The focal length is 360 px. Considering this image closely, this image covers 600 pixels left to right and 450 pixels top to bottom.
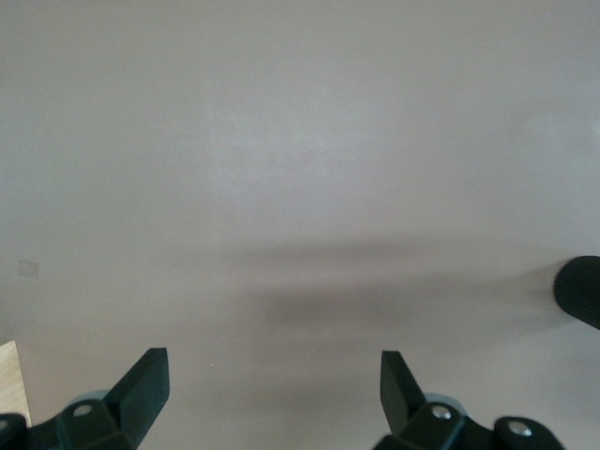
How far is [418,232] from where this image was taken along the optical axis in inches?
20.68

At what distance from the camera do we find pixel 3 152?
0.51m

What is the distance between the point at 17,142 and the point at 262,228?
14.59 inches

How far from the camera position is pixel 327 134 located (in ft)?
1.68

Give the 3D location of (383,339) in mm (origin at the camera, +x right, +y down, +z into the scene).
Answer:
(122, 170, 542)

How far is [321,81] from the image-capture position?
1.653ft

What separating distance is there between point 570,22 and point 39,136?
75.8cm

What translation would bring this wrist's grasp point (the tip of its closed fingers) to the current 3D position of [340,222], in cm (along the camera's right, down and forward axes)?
(6.6, -6.5, 36.0)

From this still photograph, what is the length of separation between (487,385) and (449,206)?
28.2cm

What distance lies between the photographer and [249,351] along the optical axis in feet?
1.78

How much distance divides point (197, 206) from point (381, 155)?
0.27 meters

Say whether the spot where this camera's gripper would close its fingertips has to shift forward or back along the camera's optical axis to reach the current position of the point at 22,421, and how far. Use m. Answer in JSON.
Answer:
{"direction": "back", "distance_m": 0.052}

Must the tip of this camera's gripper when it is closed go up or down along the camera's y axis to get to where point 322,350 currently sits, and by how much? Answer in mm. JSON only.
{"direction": "down", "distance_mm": 126}

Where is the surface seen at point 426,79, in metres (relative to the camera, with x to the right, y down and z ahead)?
(0.173, -0.206, 0.503)

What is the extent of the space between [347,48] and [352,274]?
318 millimetres

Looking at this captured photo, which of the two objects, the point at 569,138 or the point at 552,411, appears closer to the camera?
the point at 569,138

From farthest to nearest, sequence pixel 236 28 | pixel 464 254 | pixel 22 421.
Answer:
pixel 464 254 > pixel 236 28 > pixel 22 421

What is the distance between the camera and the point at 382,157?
514mm

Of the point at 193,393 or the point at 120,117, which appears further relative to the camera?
the point at 193,393

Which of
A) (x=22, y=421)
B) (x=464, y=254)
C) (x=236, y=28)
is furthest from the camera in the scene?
(x=464, y=254)

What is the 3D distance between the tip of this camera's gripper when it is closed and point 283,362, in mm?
409

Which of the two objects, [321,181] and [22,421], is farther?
[321,181]

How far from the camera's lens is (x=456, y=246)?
527 mm

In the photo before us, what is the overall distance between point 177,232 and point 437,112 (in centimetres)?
40.8

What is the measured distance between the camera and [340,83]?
50.4 cm

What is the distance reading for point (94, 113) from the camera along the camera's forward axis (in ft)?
1.67

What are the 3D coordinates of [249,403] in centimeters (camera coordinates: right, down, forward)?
(-8.0, 27.1, 55.2)
